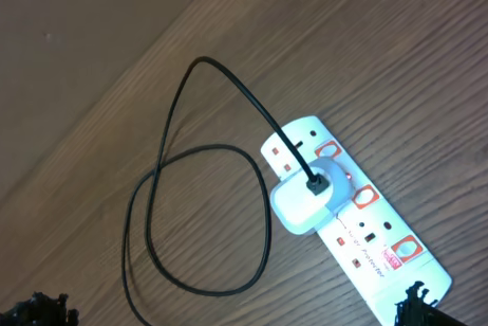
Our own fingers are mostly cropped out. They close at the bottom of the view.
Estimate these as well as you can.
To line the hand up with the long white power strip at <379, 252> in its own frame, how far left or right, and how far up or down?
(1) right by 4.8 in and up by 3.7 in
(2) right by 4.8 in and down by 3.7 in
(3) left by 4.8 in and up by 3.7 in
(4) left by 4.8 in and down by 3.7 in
2
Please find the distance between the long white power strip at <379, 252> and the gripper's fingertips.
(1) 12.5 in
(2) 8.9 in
2
